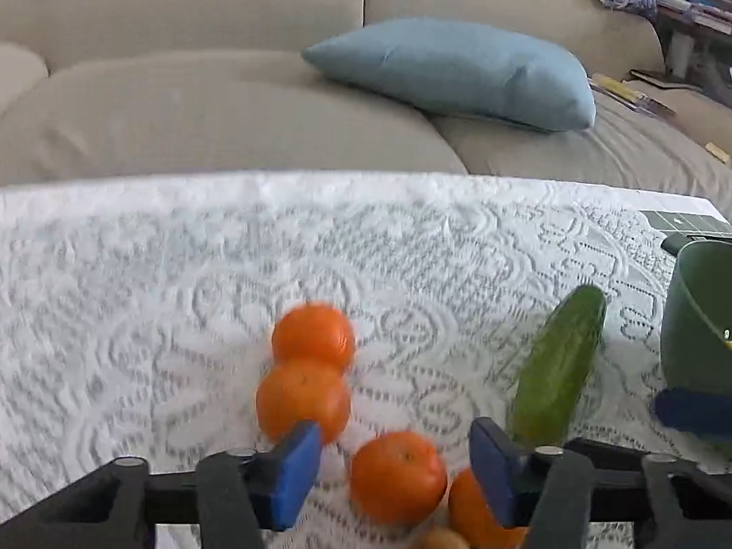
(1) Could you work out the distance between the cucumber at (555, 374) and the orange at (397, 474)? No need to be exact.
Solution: 113 mm.
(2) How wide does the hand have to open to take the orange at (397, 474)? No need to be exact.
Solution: 43 mm.
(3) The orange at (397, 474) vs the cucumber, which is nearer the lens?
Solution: The orange.
